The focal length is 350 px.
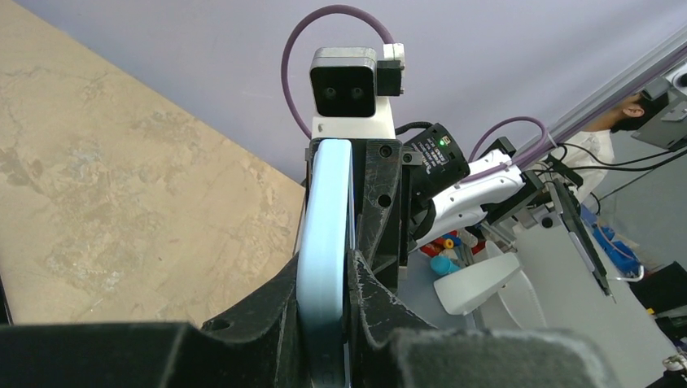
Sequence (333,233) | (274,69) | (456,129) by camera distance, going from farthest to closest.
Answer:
(456,129) → (274,69) → (333,233)

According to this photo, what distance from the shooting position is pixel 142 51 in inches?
25.14

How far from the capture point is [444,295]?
837 millimetres

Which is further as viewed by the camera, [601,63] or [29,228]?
[601,63]

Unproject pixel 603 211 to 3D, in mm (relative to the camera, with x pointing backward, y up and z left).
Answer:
(-2706, -142, -2058)

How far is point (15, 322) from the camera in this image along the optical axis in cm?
33.5

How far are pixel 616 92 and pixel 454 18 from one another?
12.65 inches

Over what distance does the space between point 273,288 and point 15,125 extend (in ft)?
1.786

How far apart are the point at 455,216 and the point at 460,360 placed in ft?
1.617

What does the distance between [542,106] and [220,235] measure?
0.634 meters

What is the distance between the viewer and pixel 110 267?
1.376ft

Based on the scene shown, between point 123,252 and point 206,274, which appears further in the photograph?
point 206,274

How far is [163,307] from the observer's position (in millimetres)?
430

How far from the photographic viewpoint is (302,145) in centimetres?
74.8

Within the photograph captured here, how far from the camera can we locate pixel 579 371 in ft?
0.099

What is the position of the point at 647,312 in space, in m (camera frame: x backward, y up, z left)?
(-2.026, -0.708, -1.811)

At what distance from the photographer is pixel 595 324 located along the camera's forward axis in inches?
74.60

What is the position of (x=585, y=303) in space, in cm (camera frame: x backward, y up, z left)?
(-198.5, -63.9, -140.9)

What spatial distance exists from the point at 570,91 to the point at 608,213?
264.3 cm

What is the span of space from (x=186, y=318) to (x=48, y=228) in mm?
188

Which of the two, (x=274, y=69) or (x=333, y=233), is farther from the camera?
(x=274, y=69)

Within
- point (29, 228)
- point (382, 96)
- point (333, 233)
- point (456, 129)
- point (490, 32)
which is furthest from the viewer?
point (456, 129)

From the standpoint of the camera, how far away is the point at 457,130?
707 millimetres
